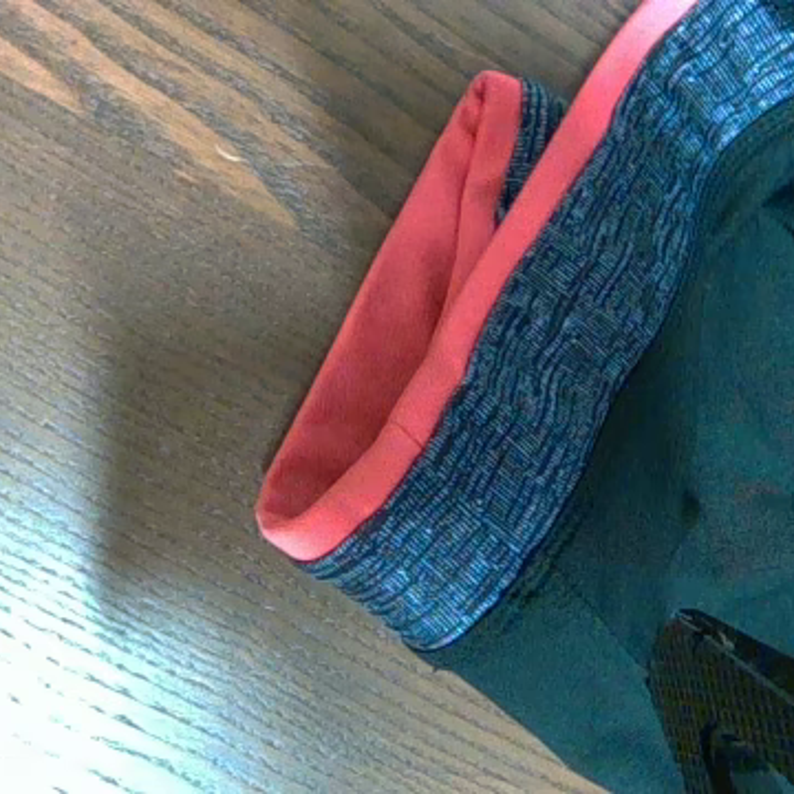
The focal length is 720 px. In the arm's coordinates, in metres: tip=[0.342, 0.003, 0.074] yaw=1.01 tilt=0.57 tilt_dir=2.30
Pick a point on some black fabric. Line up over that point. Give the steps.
Black fabric: at (792, 506)
Spot straight below the gripper: (252, 564)
Gap right in the image ~ 0.147 m
Gap up in the image ~ 0.014 m
Image right, in the arm's axes = (cos(yaw), sin(yaw)) = (cos(1.01), sin(1.01)) = (0.532, 0.847)
Image up, in the arm's axes = (-sin(yaw), cos(yaw)) = (-0.847, 0.532)
Move = gap right * image right + gap up * image up = 0.147 * (0.532, 0.847) + 0.014 * (-0.847, 0.532) = (0.066, 0.132) m
Target = tip + move = (0.342, 0.003) + (0.066, 0.132) = (0.408, 0.135) m
Distance to move = sqrt(0.066**2 + 0.132**2) = 0.148 m
Lined up already (within 0.02 m)? 0.148 >= 0.02, so no
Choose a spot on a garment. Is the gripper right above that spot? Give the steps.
Garment: at (656, 409)
Spot straight below the gripper: (252, 564)
Gap right in the image ~ 0.107 m
Gap up in the image ~ 0.041 m
Image right, in the arm's axes = (cos(yaw), sin(yaw)) = (cos(1.01), sin(1.01)) = (0.532, 0.847)
Image up, in the arm's axes = (-sin(yaw), cos(yaw)) = (-0.847, 0.532)
Move = gap right * image right + gap up * image up = 0.107 * (0.532, 0.847) + 0.041 * (-0.847, 0.532) = (0.022, 0.112) m
Target = tip + move = (0.342, 0.003) + (0.022, 0.112) = (0.364, 0.115) m
Distance to move = sqrt(0.022**2 + 0.112**2) = 0.114 m
Lined up (within 0.02 m)? 0.114 >= 0.02, so no
